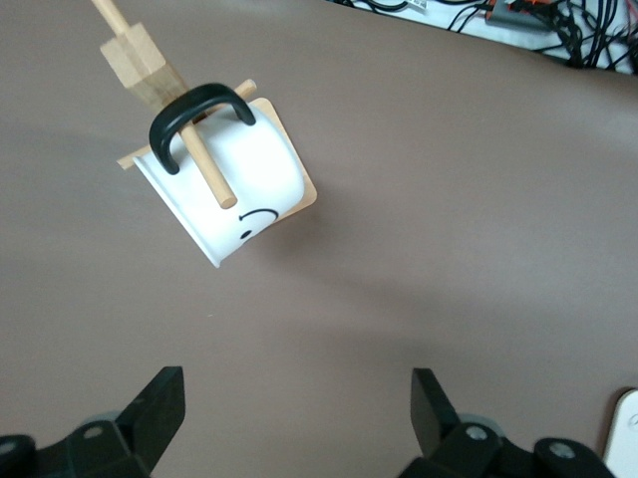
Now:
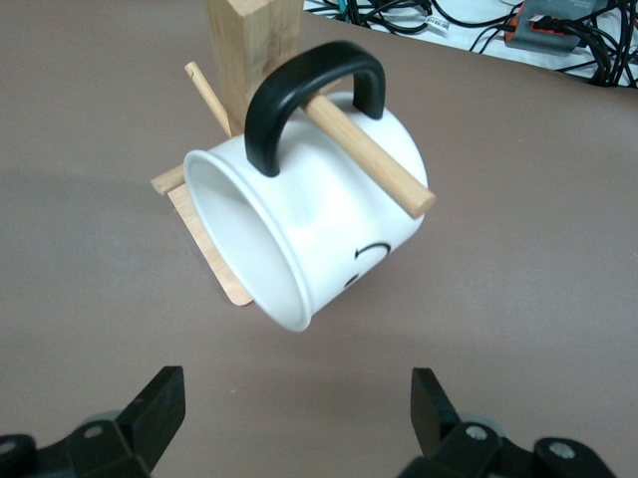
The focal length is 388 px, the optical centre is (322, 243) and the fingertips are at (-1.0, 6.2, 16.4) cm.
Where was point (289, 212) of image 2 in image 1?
[187, 196]
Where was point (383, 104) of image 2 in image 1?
[252, 115]
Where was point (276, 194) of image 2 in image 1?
[177, 185]
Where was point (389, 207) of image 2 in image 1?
[258, 186]
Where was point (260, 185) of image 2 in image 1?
[166, 180]
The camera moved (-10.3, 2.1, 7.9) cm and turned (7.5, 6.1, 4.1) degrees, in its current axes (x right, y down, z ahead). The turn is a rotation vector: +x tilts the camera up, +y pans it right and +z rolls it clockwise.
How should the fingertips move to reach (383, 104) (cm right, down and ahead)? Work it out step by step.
Same point in image 1: (252, 115)
Lens distortion: small
Without the rotation = (252, 115) rotated by (-7.5, -6.1, -4.1) degrees = (204, 173)
Parallax in x = 204 − 383 = -179 px
Pixels from centre = 204 − 322 = -118 px
Depth = (focal length × move right − pixels from centre × move ahead) / parallax = (388 × (-10.3) − (-118) × 7.9) / (-179) = (-3996.4 − (-932.2)) / (-179) = -3064.2 / (-179) = 17.1 cm
Right of the camera = (x − centre x) × depth / focal length = (383 − 322) × 17.1 / 388 = 2.7 cm
Down from the camera = (y − centre y) × depth / focal length = (104 − 243) × 17.1 / 388 = -6.1 cm
Offset = (right, down, depth) − fingertips = (2.7, -6.1, 17.1) − (-1.0, 6.2, 16.4) = (3.7, -12.3, 0.7) cm
Between the fingers? no
